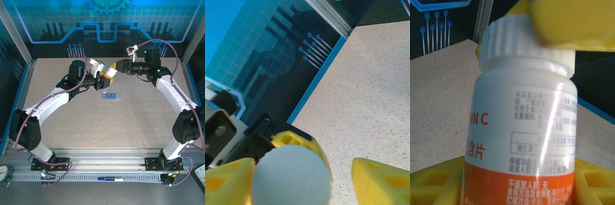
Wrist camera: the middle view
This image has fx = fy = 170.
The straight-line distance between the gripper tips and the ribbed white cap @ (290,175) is one centimetre.
